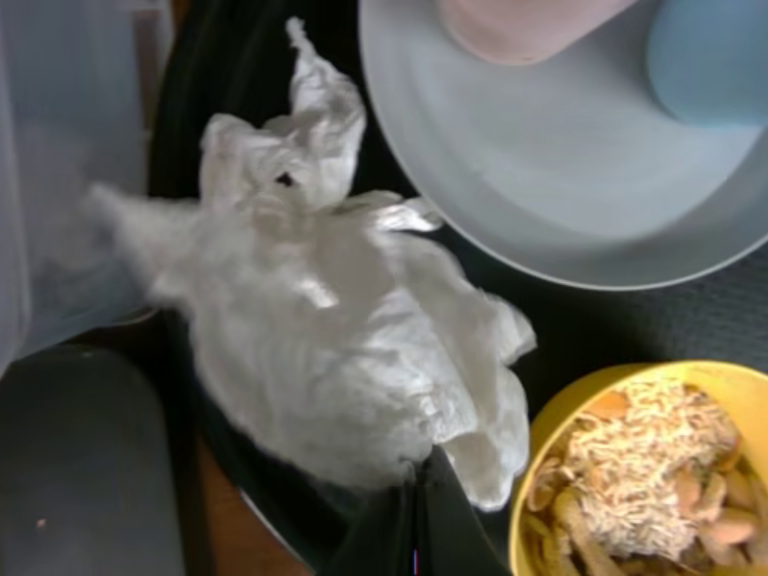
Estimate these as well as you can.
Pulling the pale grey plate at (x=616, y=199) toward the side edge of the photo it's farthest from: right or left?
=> left
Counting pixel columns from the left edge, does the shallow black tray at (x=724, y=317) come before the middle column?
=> no
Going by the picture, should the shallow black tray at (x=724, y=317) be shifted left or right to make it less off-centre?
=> left
